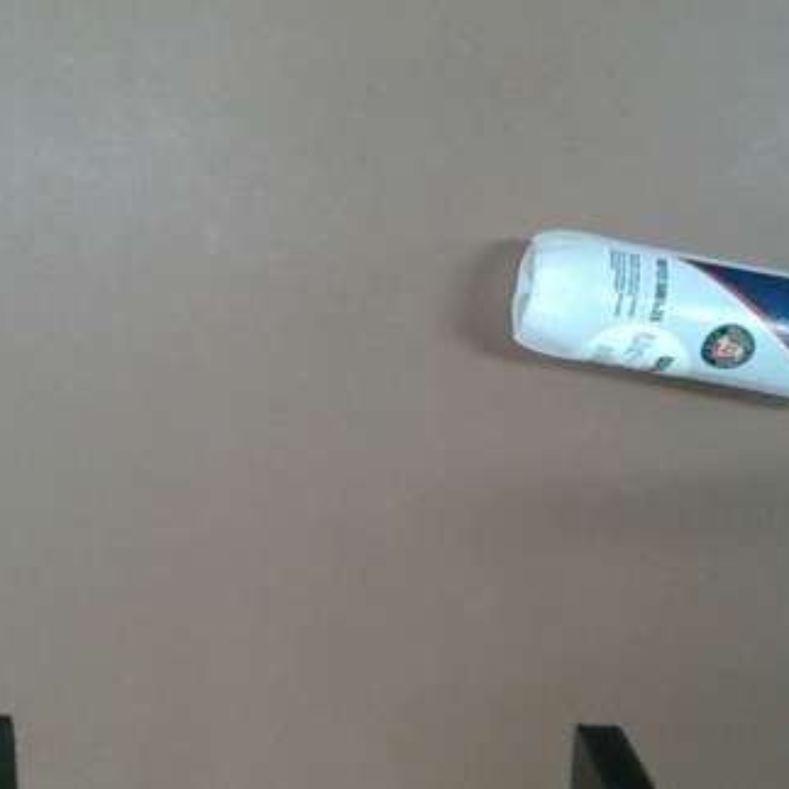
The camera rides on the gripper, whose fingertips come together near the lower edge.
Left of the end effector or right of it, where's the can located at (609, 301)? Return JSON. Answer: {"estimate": "right"}
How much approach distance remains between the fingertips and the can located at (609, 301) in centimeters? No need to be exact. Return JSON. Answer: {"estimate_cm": 38}
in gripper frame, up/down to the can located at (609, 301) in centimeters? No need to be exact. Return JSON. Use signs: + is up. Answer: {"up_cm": 10}
